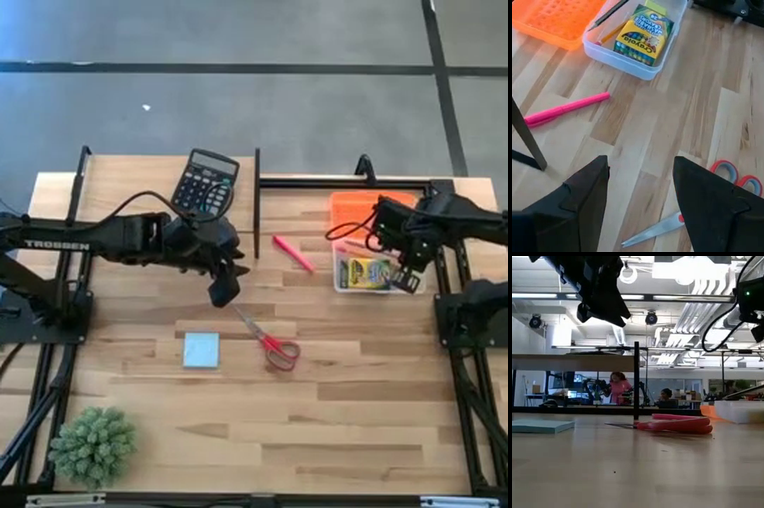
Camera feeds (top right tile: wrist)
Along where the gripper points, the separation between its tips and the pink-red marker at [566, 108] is 224 mm.
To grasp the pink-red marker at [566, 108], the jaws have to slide left.
